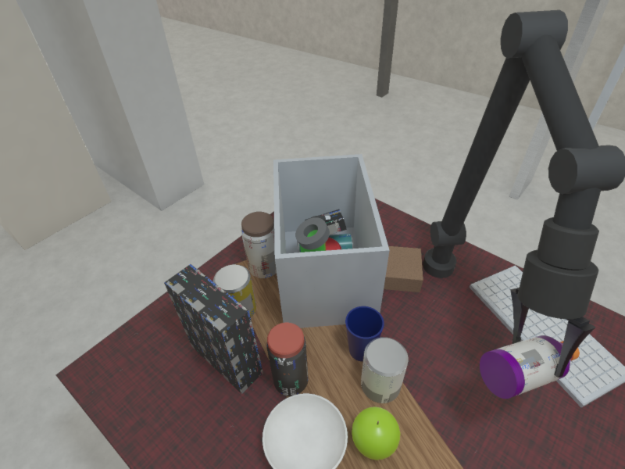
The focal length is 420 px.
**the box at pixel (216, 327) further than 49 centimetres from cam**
Yes.

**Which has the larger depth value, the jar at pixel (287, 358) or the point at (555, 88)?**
The jar at pixel (287, 358).

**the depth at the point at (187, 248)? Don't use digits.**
Two hundred two centimetres.

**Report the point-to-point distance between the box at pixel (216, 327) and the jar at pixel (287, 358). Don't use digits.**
Thirteen centimetres.

